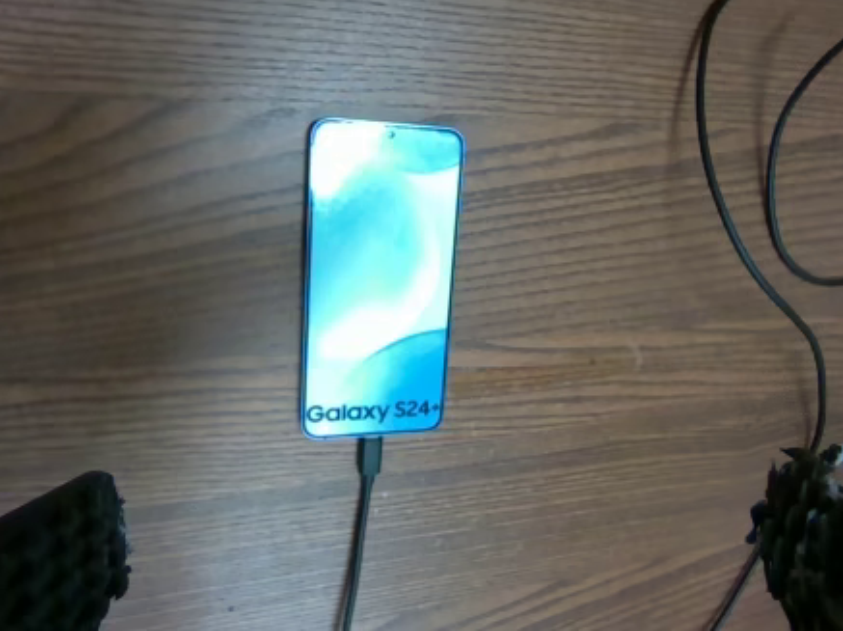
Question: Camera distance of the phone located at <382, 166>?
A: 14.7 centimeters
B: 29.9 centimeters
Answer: B: 29.9 centimeters

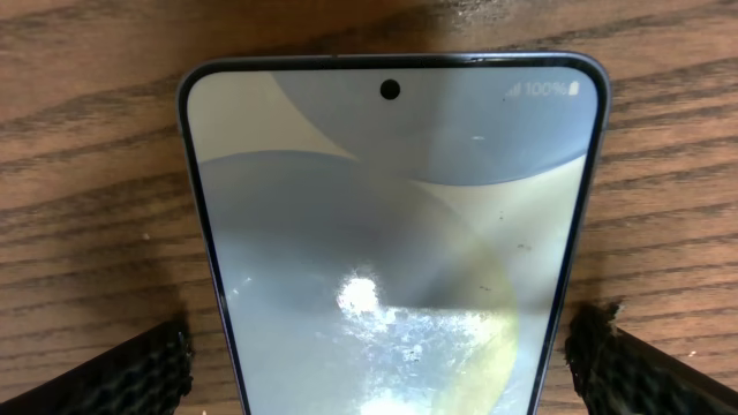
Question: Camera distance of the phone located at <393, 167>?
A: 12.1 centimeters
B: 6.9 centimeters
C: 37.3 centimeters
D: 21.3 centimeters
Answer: B: 6.9 centimeters

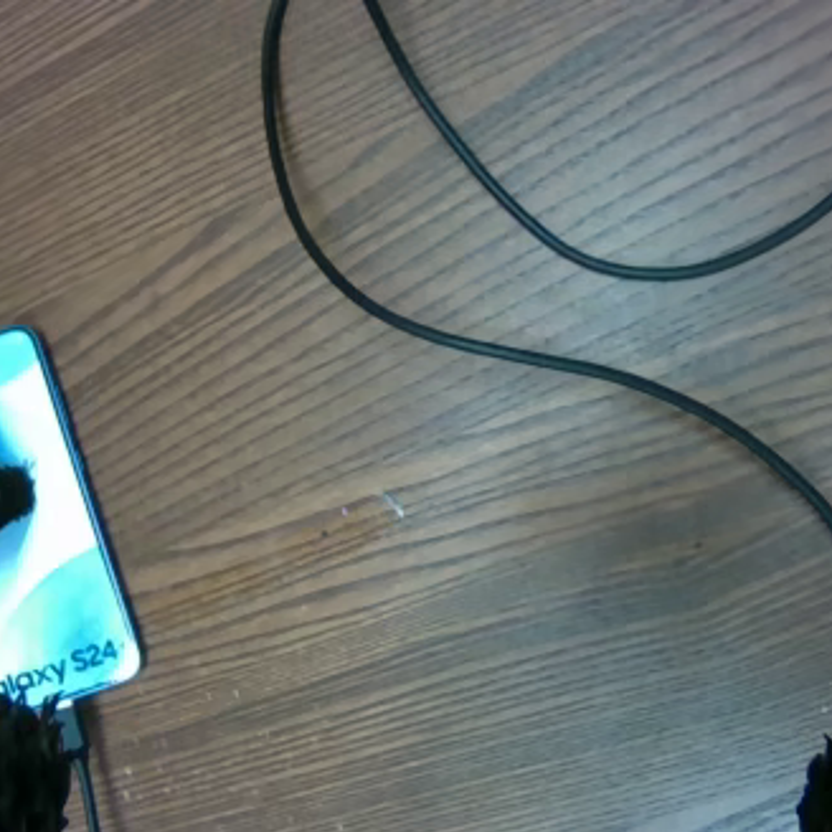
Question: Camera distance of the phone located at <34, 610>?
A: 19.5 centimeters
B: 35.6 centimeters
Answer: B: 35.6 centimeters

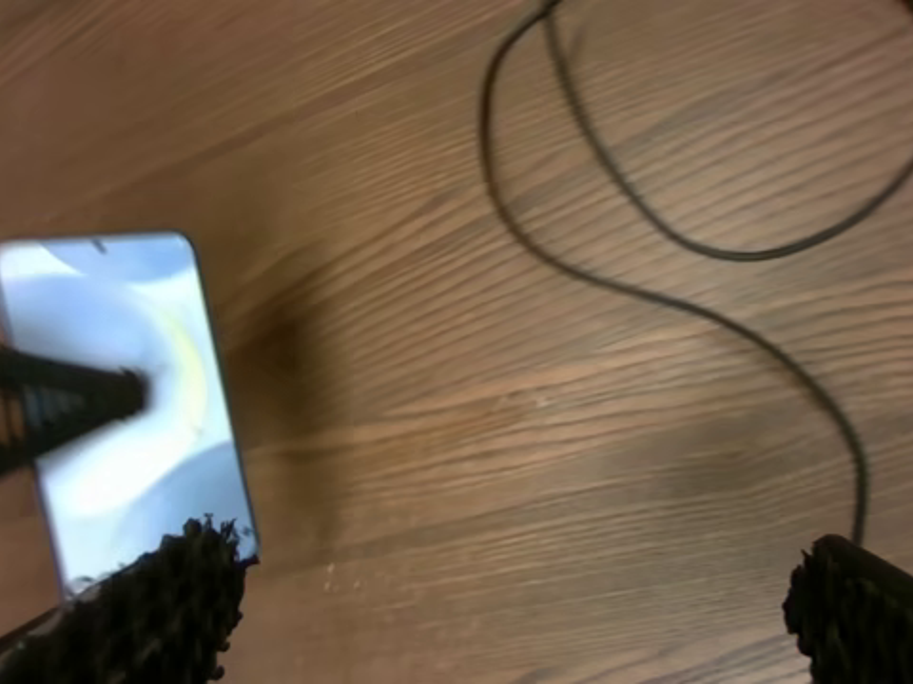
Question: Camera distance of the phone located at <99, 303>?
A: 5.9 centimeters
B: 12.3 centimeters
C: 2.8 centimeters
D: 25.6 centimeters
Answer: D: 25.6 centimeters

